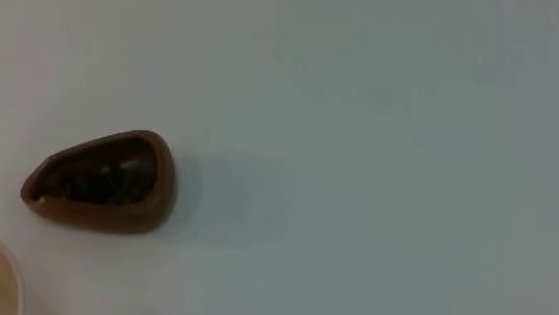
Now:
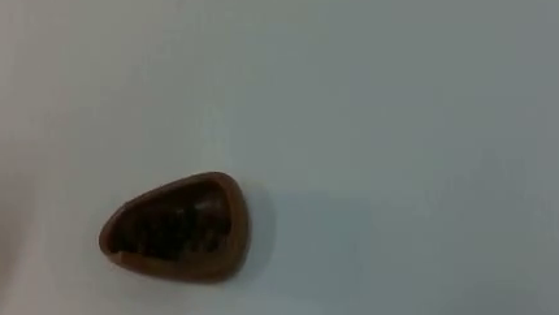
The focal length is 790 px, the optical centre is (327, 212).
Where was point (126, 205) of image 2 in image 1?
[53, 156]
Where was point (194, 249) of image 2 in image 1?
[119, 201]
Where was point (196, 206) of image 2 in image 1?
[123, 164]
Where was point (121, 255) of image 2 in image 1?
[43, 201]
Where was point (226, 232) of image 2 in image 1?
[153, 184]
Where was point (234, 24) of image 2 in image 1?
[166, 24]
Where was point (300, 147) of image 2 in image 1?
[228, 120]
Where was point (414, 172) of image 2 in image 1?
[336, 138]
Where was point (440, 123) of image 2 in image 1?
[360, 99]
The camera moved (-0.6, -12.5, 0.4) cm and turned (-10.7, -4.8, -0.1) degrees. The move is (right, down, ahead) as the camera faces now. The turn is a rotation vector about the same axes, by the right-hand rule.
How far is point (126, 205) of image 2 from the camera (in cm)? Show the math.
Match in image 1: (53, 156)
Lens distortion: small
With the camera's turn undone = (53, 156) rotated by (10.7, 4.8, 0.1) degrees = (118, 7)
Disparity in y = 7 - 205 = -198 px
Pixels from centre = 7 - 212 = -205 px
Depth = (focal length × move down - pixels from centre × move ahead) / disparity = (790 × (-12.5) - (-205) × 0.4) / (-198) = (-9875 - (-82)) / (-198) = -9793 / (-198) = 49.5 cm
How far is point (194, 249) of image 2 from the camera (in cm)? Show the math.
Match in image 1: (119, 201)
Lens distortion: small
With the camera's turn undone = (119, 201) rotated by (10.7, 4.8, 0.1) degrees = (185, 53)
Disparity in y = 53 - 249 = -196 px
Pixels from centre = 53 - 212 = -159 px
Depth = (focal length × move down - pixels from centre × move ahead) / disparity = (790 × (-12.5) - (-159) × 0.4) / (-196) = (-9875 - (-63.6)) / (-196) = -9811.4 / (-196) = 50.1 cm
